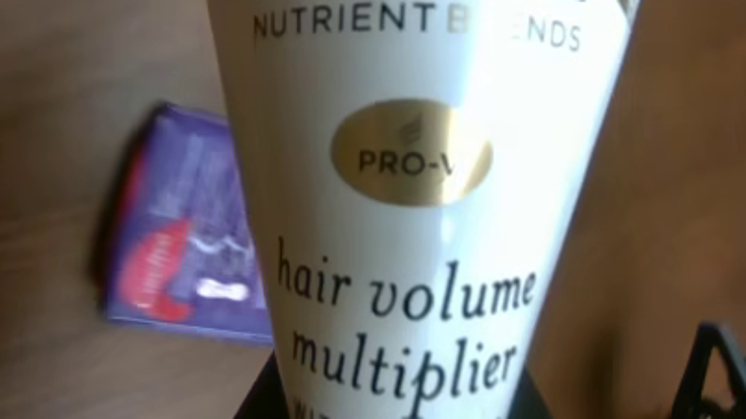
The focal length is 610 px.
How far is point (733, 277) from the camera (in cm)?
69.4
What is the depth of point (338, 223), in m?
0.056
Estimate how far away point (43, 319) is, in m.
0.362
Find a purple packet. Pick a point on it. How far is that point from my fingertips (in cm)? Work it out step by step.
Where the fingertips would meet: at (371, 344), depth ≈ 9.5 cm
Purple packet: at (182, 284), depth ≈ 34.5 cm
Ahead = object depth − fingertip depth = 34.5 − 9.5 = 25.0 cm
Right of the fingertips ≈ -11.0 cm
Down from the fingertips ≈ 5.4 cm
Distance = √(ahead² + right² + down²) = √(25.0² + (-11.0)² + 5.4²) = 27.8 cm
